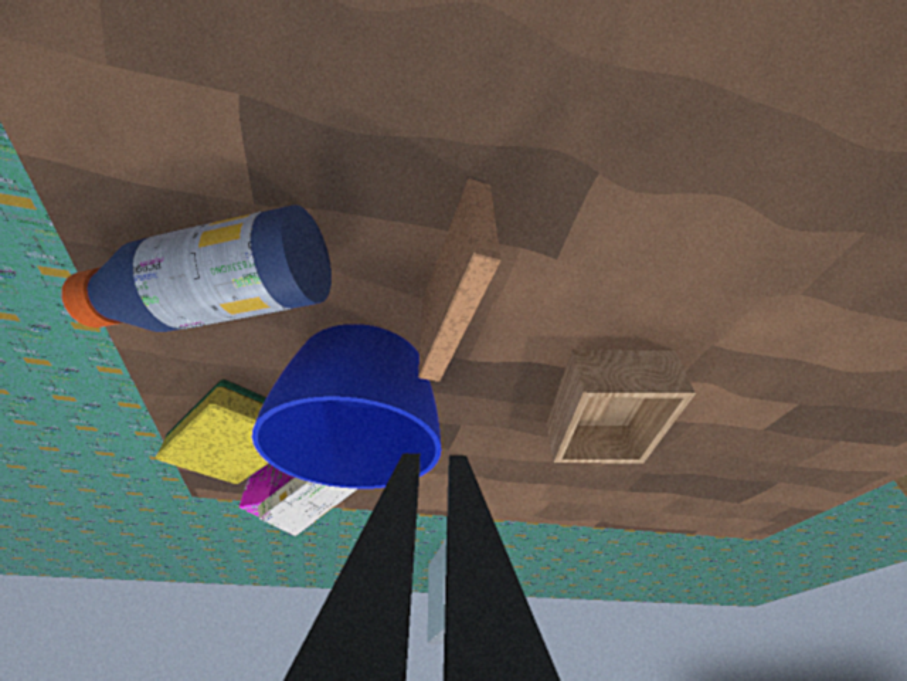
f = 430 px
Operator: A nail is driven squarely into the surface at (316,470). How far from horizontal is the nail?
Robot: 4°
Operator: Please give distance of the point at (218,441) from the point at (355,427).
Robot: 110mm
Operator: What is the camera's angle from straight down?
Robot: 48°
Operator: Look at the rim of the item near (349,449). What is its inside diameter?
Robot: 107mm
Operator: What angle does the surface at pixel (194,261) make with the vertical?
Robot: 40°
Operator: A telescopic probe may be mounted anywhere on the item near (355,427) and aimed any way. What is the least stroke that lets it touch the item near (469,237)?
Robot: 23mm
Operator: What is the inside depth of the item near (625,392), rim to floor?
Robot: 31mm
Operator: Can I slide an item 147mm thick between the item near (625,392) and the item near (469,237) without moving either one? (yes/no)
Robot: No
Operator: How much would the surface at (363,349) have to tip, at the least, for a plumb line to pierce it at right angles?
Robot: 77°
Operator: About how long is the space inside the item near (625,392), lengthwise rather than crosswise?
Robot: 85mm
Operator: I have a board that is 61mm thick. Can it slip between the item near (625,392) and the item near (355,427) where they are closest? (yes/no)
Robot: Yes
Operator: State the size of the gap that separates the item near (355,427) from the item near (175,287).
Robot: 38mm
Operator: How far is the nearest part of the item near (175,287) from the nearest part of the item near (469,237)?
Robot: 53mm
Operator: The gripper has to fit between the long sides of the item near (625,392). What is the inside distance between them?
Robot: 63mm
